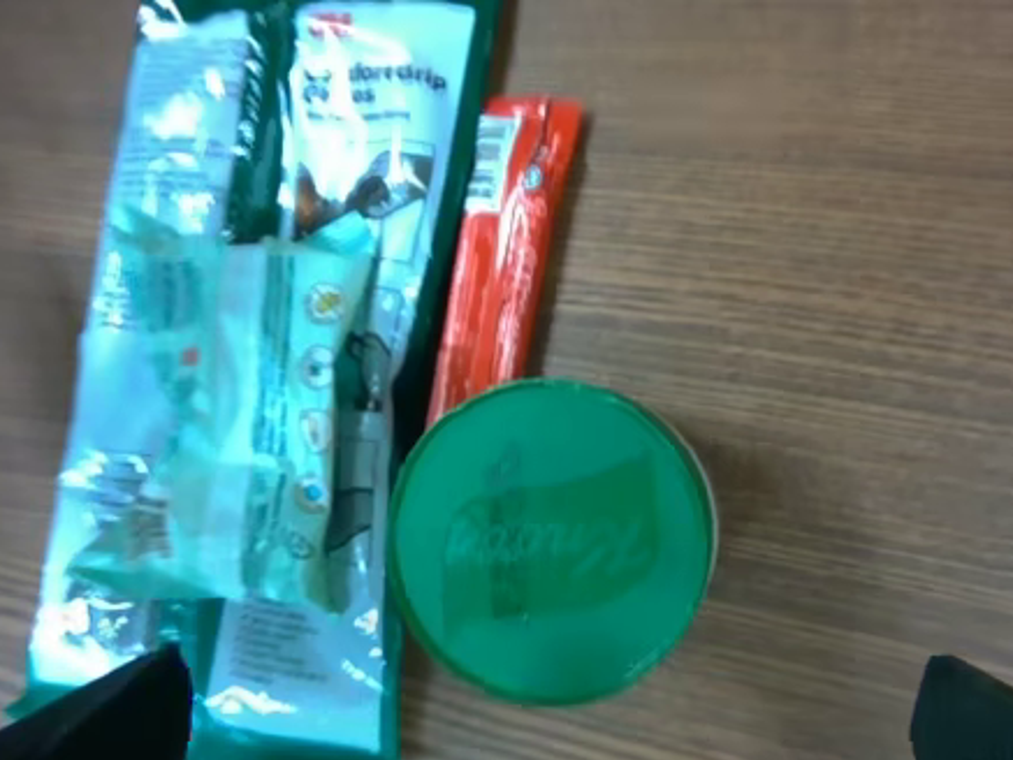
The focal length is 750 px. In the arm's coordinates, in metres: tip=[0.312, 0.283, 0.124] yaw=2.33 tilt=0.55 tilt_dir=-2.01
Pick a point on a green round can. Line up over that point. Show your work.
Green round can: at (550, 508)
Going straight down, the gripper lands at: (608, 616)
Offset right in the picture ≈ -0.012 m
Offset up in the picture ≈ 0.021 m
Picture right, in the arm's axes = (cos(yaw), sin(yaw)) = (cos(2.33), sin(2.33)) = (-0.688, 0.725)
Picture up, in the arm's axes = (-sin(yaw), cos(yaw)) = (-0.725, -0.688)
Move = offset right · picture right + offset up · picture up = -0.012 · (-0.688, 0.725) + 0.021 · (-0.725, -0.688) = (-0.007, -0.023) m
Goal = tip + move = (0.312, 0.283) + (-0.007, -0.023) = (0.305, 0.260) m
Distance to move = √((-0.007)² + (-0.023)²) = 0.024 m
Lined up to begin with (within 0.02 m)? 0.024 ≥ 0.02, so no
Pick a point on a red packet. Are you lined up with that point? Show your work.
Red packet: at (529, 126)
Going straight down, the gripper lands at: (608, 616)
Offset right in the picture ≈ -0.037 m
Offset up in the picture ≈ 0.137 m
Picture right, in the arm's axes = (cos(yaw), sin(yaw)) = (cos(2.33), sin(2.33)) = (-0.688, 0.725)
Picture up, in the arm's axes = (-sin(yaw), cos(yaw)) = (-0.725, -0.688)
Move = offset right · picture right + offset up · picture up = -0.037 · (-0.688, 0.725) + 0.137 · (-0.725, -0.688) = (-0.074, -0.121) m
Goal = tip + move = (0.312, 0.283) + (-0.074, -0.121) = (0.238, 0.162) m
Distance to move = √((-0.074)² + (-0.121)²) = 0.142 m
Lined up (within 0.02 m)? 0.142 ≥ 0.02, so no
